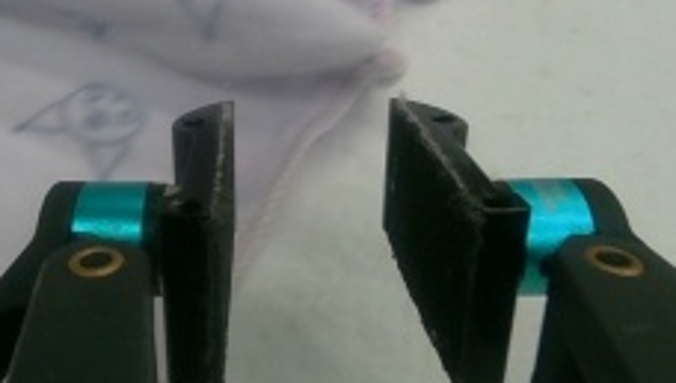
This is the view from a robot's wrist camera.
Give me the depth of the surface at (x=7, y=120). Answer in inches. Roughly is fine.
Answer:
The depth is 6 inches.
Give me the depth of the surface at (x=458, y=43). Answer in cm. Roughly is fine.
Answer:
It's about 19 centimeters away.
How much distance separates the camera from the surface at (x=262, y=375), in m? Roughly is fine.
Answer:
It's about 0.13 meters away.
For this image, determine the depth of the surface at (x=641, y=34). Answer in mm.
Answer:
Looks like 200 millimeters.
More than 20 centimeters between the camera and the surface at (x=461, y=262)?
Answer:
No
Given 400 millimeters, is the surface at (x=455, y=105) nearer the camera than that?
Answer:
Yes
